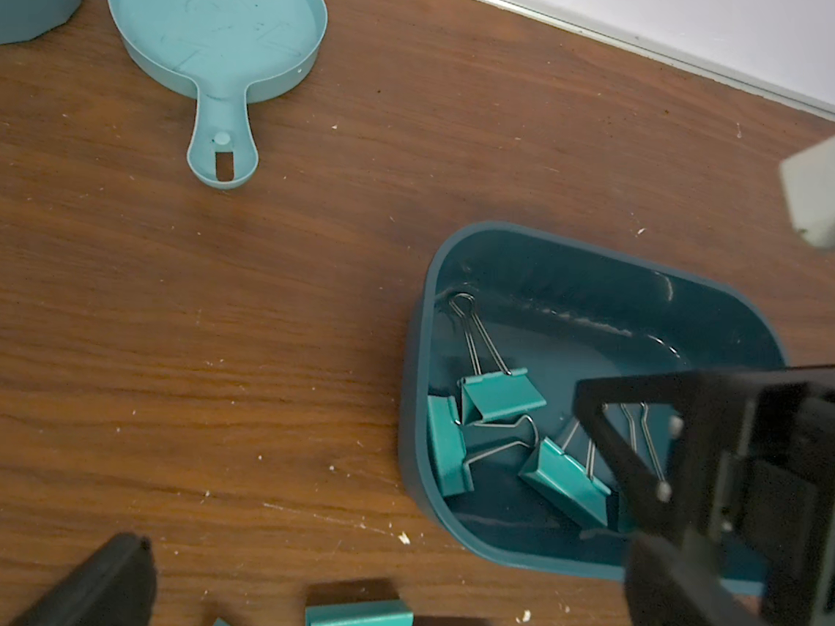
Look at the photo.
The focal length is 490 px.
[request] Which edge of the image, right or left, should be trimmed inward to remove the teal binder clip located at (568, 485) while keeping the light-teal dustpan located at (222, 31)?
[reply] right
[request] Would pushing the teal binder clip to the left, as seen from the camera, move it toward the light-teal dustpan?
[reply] yes
